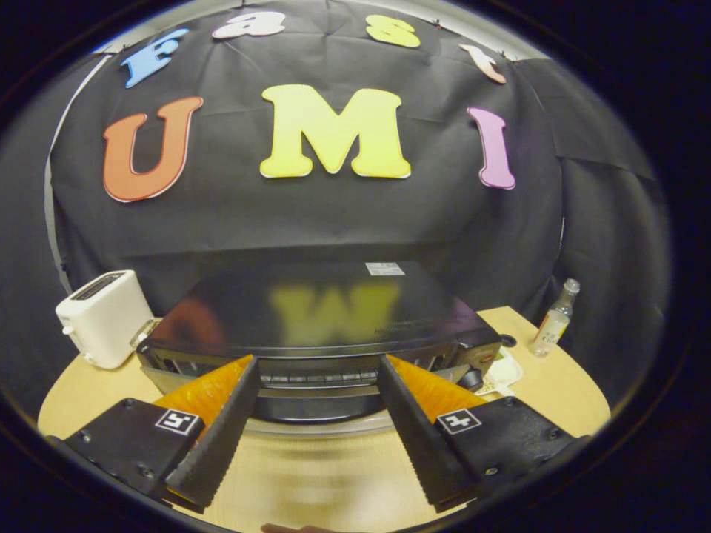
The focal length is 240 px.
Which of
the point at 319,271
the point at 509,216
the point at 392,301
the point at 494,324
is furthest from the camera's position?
the point at 509,216

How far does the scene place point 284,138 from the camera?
1.442 feet

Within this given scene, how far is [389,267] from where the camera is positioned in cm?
34.9

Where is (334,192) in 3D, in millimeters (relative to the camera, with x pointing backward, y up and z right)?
(-505, 184, -42)

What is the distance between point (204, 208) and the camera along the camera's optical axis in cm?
44.2

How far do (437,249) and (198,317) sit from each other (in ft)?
1.835

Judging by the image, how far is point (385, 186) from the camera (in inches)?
20.70

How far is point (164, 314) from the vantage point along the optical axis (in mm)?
484

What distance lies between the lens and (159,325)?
0.168m

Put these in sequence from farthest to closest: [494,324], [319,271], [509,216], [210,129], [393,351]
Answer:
[509,216] → [494,324] → [210,129] → [319,271] → [393,351]

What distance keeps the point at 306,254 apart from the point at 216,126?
40.8 cm

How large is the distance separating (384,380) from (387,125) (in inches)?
22.98

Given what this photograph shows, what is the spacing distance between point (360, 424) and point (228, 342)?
19.1 centimetres

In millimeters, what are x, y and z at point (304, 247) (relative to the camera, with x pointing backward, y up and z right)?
(-523, 48, -112)

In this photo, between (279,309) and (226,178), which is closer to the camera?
(279,309)

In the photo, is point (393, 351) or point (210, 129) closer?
point (393, 351)

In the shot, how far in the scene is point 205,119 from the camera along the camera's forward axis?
0.372 m

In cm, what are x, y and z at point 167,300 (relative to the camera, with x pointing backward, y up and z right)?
(-47.6, -9.7, -47.3)

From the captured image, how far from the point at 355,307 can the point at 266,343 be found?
9.6cm

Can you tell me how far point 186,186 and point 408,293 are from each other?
512mm

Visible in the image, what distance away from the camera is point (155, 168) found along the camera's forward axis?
373 millimetres

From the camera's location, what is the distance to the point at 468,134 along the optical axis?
1.703ft

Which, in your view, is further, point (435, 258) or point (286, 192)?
point (435, 258)
